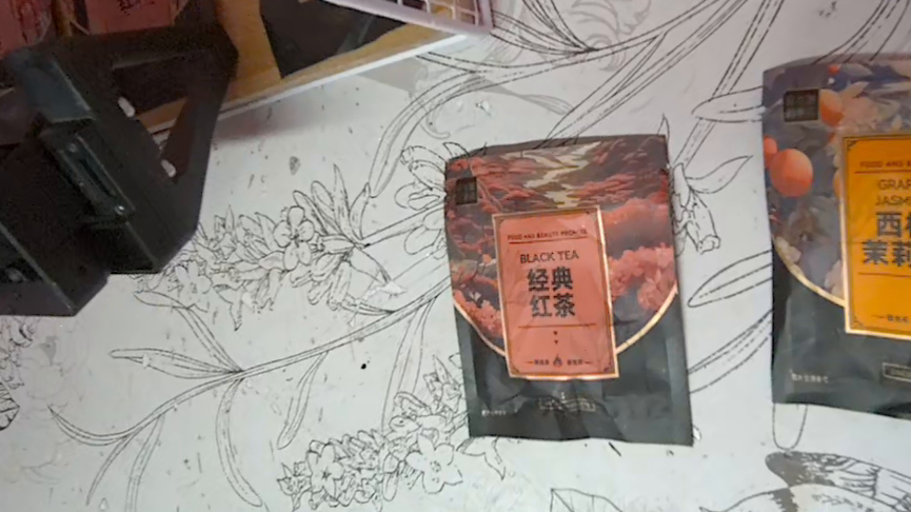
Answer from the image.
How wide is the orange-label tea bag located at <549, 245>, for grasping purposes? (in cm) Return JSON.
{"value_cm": 3.7}

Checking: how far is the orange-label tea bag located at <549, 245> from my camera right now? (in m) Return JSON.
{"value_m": 0.228}

